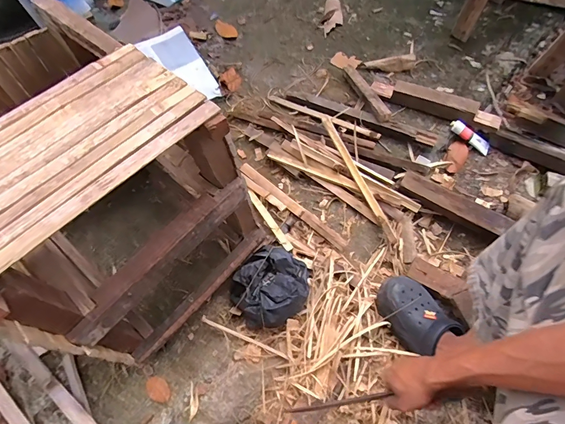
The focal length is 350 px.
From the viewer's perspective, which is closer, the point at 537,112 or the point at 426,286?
the point at 426,286

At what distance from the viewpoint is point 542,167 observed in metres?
0.950

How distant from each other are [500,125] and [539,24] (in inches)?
23.75

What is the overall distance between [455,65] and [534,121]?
34.7cm

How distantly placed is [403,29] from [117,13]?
3.747ft

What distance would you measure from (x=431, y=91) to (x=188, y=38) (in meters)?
0.859

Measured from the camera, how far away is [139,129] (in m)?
0.486

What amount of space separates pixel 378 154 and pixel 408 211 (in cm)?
18.4

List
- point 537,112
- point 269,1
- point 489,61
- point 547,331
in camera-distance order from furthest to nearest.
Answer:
1. point 269,1
2. point 489,61
3. point 537,112
4. point 547,331

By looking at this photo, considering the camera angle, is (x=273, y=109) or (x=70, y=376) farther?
(x=273, y=109)

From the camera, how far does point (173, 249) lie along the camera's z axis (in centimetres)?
60.7

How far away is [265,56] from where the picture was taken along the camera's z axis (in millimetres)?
1253

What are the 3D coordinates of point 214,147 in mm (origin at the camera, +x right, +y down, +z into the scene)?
(-106, -103, 571)

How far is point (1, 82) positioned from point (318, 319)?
2.611ft

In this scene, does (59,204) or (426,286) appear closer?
(59,204)

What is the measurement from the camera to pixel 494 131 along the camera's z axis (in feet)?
3.272

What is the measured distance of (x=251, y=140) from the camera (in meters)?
1.038

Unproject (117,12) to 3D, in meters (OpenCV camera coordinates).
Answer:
(-0.661, -0.810, 1.479)

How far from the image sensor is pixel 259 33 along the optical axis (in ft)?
4.317

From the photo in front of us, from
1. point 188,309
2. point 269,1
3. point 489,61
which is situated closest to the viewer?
point 188,309

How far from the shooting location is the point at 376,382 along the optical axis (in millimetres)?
734

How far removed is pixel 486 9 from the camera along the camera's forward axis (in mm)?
1268

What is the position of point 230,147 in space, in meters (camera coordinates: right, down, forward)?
(-0.084, -0.108, 0.591)
